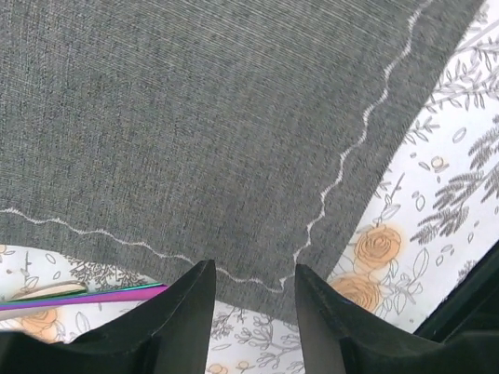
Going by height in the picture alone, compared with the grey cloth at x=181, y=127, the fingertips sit lower.
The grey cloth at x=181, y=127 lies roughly 8.3 centimetres from the fingertips.
